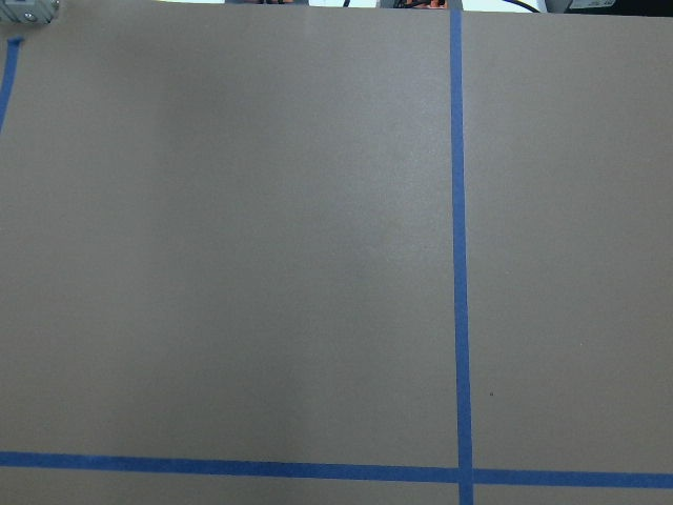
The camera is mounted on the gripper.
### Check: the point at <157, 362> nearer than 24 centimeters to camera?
Nope.

